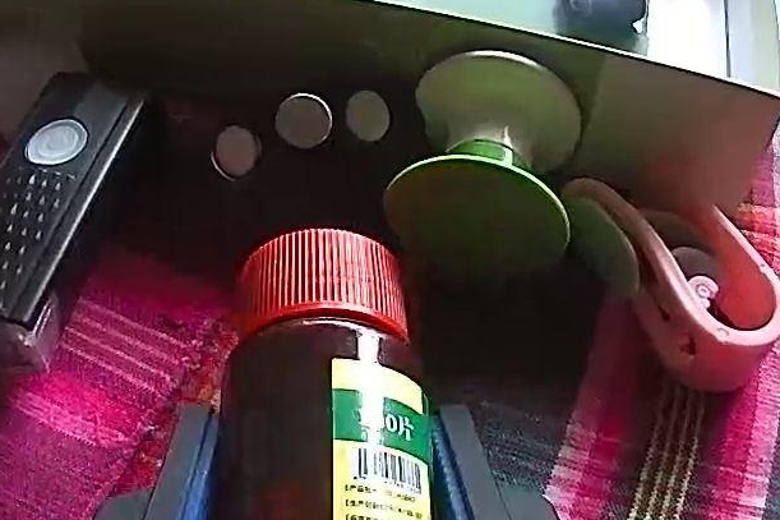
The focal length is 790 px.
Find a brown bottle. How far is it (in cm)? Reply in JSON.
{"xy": [323, 479], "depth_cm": 9.5}
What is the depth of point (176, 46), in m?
0.176
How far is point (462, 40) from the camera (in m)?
0.146
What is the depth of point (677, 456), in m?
0.123
